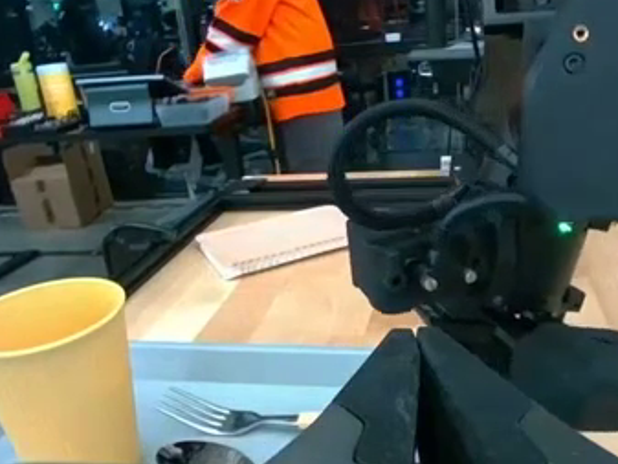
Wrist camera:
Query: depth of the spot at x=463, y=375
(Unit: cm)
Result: The depth of the spot at x=463, y=375 is 8.1 centimetres.
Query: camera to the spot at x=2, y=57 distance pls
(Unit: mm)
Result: The spot at x=2, y=57 is at a depth of 3584 millimetres.
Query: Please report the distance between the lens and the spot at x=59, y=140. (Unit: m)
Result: In camera coordinates, the spot at x=59, y=140 has a depth of 2.068 metres.
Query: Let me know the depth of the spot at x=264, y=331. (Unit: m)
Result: The distance from the camera to the spot at x=264, y=331 is 0.509 metres.
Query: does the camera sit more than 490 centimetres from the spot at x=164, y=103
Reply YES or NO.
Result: NO
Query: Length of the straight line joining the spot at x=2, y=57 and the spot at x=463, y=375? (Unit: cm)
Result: Measured in 3D, the distance from the spot at x=2, y=57 to the spot at x=463, y=375 is 405.9 centimetres.
